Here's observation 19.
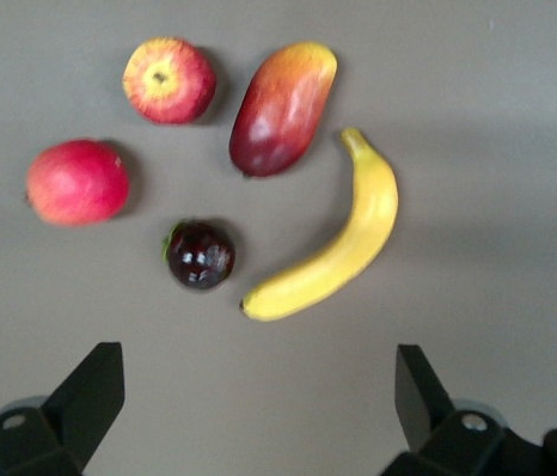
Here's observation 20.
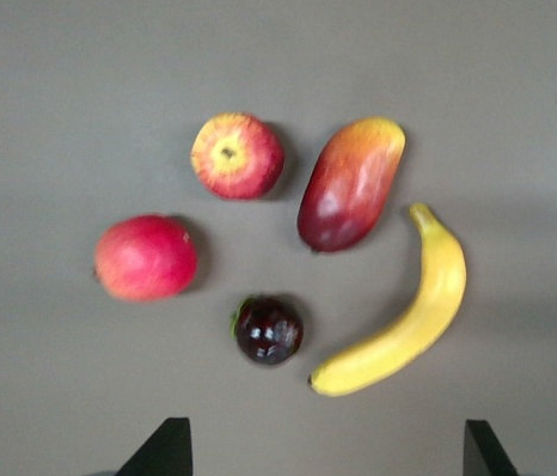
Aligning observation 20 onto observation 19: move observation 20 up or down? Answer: up
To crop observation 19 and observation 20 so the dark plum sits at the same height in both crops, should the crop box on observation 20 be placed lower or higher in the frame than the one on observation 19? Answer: lower
